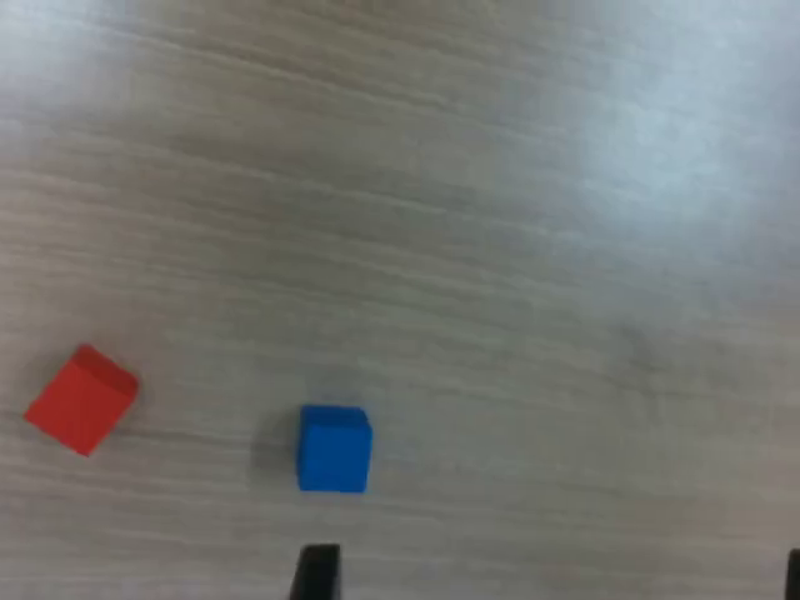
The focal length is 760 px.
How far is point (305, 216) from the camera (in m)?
0.291
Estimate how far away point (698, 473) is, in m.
0.348
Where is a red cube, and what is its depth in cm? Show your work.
Pixel: (81, 405)
Endpoints: (55, 438), (113, 362)
Size in the image = √((113 - 55)² + (438 - 362)²) = 96 px
Physical size ≈ 3.3 cm
Distance = focal length × physical size / size in the image = 760 × 3.3 / 96 = 26.1 cm
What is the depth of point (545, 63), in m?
0.299
